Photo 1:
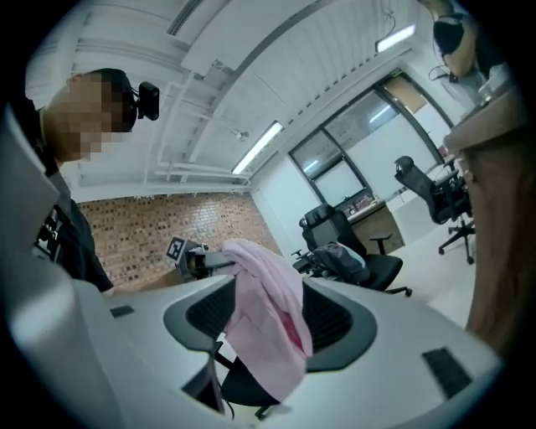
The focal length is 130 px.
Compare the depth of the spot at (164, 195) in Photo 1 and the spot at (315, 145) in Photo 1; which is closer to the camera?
spot at (164, 195) in Photo 1

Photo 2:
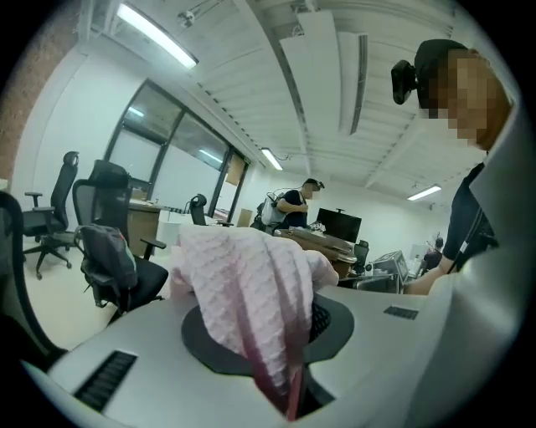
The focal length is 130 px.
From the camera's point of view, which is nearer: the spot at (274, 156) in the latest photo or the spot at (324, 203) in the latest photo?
spot at (274, 156) in the latest photo

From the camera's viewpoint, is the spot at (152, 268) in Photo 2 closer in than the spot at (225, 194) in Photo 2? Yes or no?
yes

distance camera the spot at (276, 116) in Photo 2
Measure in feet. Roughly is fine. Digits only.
7

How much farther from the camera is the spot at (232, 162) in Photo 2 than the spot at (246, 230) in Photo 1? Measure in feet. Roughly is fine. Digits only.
3

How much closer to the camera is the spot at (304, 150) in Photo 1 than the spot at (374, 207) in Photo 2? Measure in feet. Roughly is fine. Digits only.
2

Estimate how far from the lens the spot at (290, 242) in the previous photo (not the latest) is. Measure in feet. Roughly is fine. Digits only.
9

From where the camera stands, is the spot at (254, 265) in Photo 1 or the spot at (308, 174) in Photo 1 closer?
spot at (254, 265) in Photo 1

